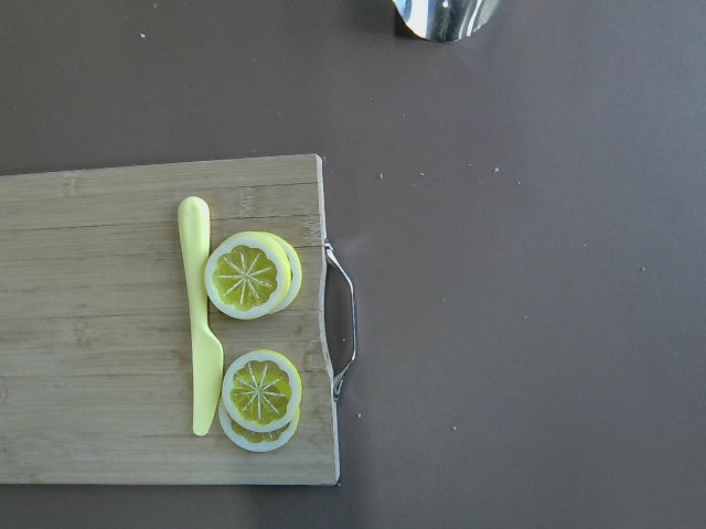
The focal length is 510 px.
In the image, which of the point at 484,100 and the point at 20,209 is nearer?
the point at 484,100

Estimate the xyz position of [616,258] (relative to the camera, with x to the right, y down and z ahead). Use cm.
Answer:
(18.2, -0.3, 35.5)

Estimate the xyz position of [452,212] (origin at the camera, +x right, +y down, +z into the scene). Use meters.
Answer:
(0.070, -0.036, 0.365)

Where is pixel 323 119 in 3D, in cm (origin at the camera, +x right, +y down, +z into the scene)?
(-2.2, -10.4, 37.0)

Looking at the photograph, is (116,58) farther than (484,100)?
Yes

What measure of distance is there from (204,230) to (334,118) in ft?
0.40

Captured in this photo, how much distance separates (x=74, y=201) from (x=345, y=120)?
20.8 centimetres

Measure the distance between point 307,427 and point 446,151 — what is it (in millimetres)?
223

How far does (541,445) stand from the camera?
36.9 centimetres

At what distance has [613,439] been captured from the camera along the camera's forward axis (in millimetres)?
364

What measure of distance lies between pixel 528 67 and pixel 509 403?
0.24 meters

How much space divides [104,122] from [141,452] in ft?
0.83

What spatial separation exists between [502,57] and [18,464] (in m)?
0.47

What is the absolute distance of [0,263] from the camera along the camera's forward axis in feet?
1.26

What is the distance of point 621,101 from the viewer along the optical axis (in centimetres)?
34.8

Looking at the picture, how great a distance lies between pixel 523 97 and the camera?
1.164 ft

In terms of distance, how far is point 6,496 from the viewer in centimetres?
41.5

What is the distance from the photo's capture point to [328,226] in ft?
1.23

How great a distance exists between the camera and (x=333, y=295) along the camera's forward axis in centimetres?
37.6

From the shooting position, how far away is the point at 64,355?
0.39 meters
